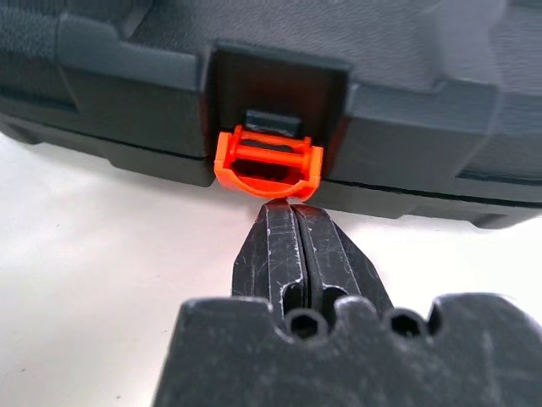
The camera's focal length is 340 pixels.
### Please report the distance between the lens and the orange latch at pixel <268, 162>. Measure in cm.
7.9 cm, roughly.

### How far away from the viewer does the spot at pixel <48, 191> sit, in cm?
About 12.7 cm.

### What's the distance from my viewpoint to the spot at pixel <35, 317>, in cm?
Somewhere near 10.7 cm.

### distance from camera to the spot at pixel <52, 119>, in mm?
Looks like 94 mm.

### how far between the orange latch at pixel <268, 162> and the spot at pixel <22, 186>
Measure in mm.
Roughly 106 mm in a straight line.

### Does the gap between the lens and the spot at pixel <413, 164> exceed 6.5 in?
No

